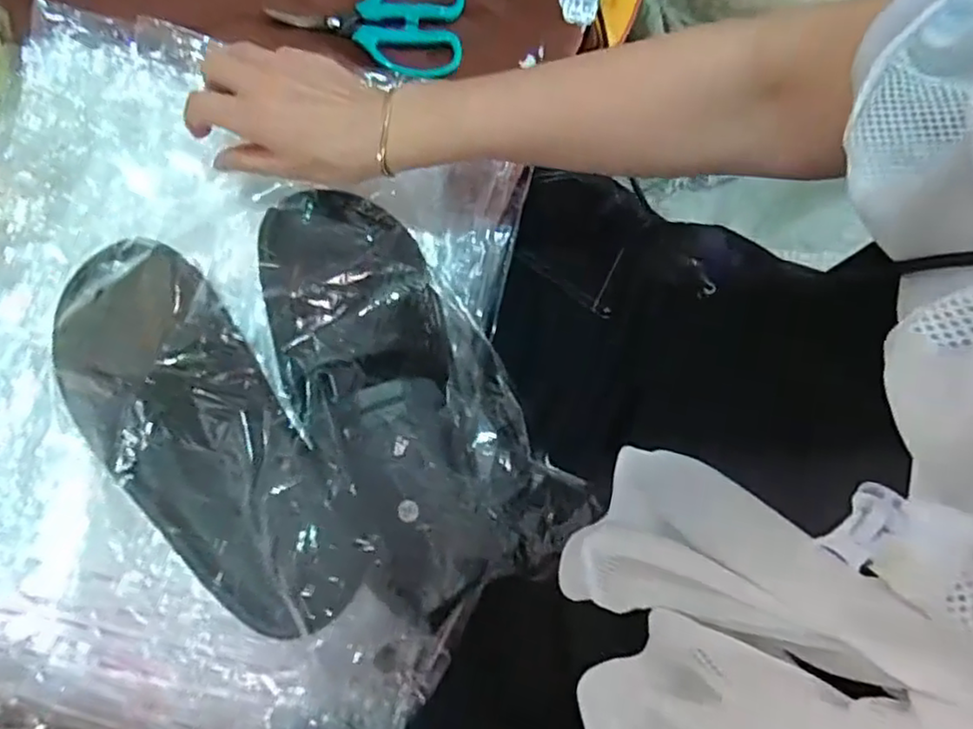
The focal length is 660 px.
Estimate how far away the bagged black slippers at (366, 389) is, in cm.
39.7
